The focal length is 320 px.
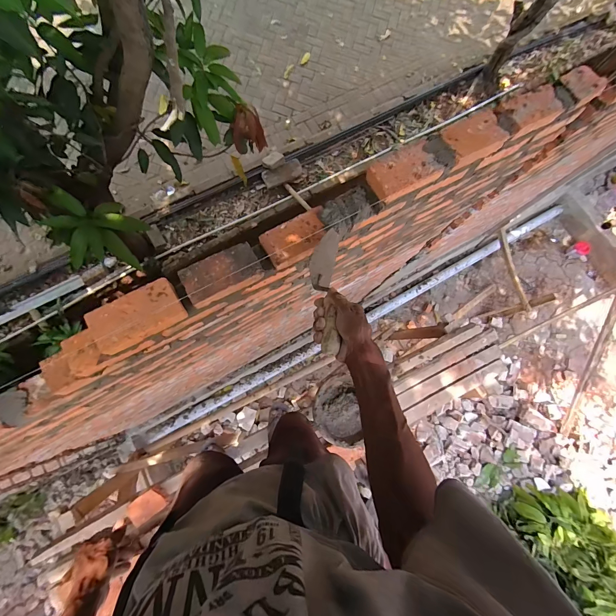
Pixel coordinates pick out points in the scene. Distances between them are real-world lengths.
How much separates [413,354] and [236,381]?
1535 millimetres

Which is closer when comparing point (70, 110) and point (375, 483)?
point (375, 483)

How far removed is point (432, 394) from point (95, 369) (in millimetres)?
1229

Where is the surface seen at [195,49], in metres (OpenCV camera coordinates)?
(-0.479, -1.101, 1.349)

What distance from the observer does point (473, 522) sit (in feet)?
0.938

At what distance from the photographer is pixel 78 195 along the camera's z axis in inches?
66.71

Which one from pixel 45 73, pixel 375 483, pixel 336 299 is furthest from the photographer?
pixel 45 73

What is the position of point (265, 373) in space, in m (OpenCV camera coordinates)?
(-0.342, 0.529, 2.546)

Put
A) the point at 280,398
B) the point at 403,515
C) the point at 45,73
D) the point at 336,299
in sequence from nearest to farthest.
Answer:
1. the point at 403,515
2. the point at 336,299
3. the point at 45,73
4. the point at 280,398

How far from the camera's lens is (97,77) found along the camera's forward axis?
144.8cm

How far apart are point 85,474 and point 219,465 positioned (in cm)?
207.0

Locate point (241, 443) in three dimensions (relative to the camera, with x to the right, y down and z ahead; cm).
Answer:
(-26.0, 52.4, 123.0)

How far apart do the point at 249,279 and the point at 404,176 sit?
38.3cm

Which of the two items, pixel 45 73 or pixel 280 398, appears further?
pixel 280 398

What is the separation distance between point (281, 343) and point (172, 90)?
5.312 ft

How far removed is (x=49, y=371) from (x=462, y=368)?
142.8 centimetres

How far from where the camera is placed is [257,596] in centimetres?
20.7

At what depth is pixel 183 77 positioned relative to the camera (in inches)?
54.34

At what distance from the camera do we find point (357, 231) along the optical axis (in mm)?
742

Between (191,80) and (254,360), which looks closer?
(191,80)

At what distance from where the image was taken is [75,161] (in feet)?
5.671

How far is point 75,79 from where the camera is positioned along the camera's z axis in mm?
1396

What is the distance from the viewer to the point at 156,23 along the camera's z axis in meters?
1.281
